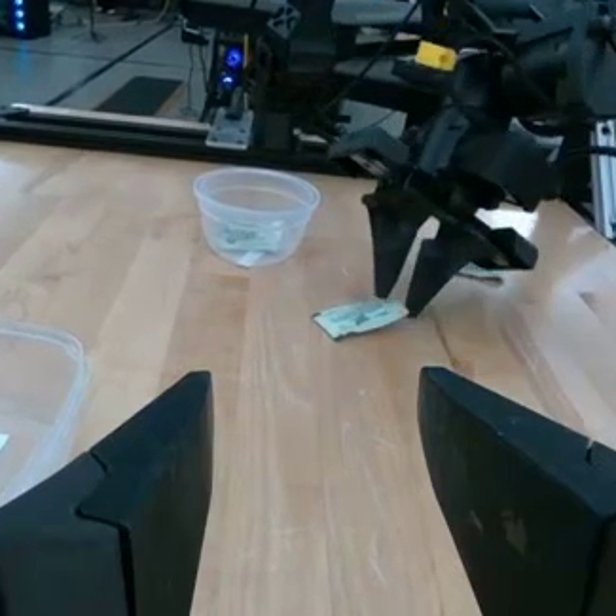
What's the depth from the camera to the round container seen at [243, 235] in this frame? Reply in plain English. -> That's 504 mm.
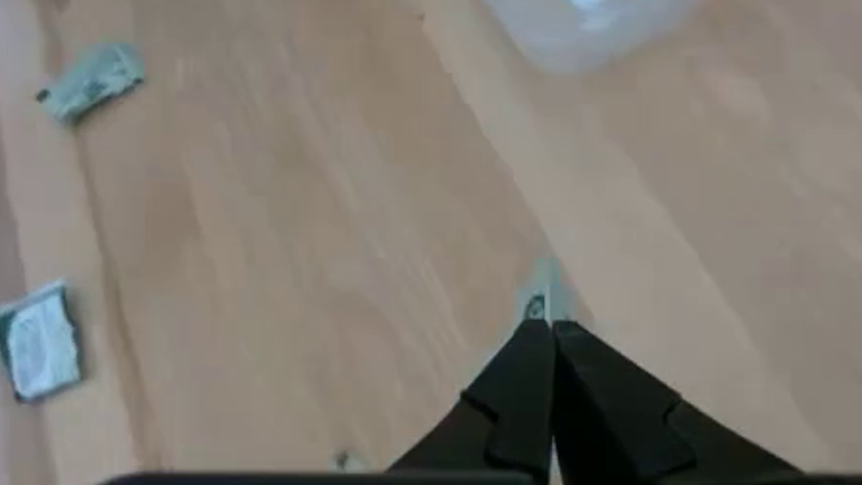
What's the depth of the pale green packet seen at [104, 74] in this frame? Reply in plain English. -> That's 336 mm.
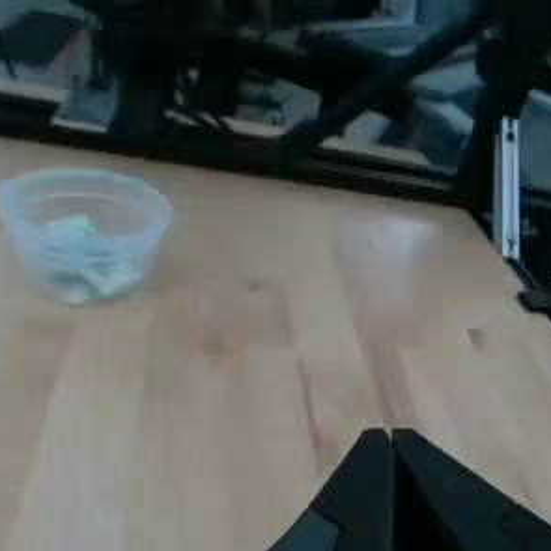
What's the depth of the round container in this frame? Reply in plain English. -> That's 378 mm.
